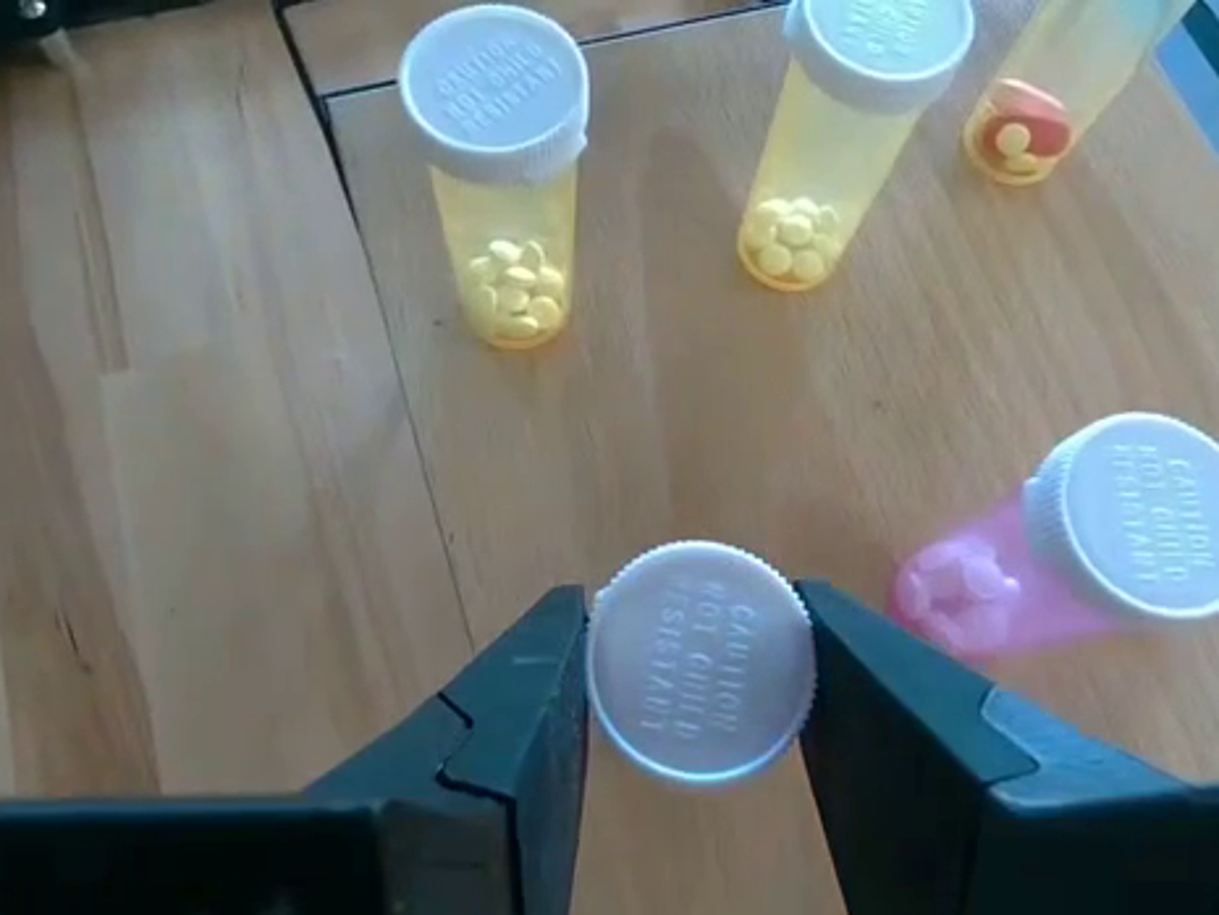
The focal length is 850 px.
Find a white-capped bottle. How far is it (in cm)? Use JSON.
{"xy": [701, 661], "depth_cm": 9.3}
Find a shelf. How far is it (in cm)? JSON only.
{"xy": [155, 394], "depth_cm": 31.6}
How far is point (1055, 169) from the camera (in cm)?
19.1
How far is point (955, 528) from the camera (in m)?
0.16
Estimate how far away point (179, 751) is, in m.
0.28
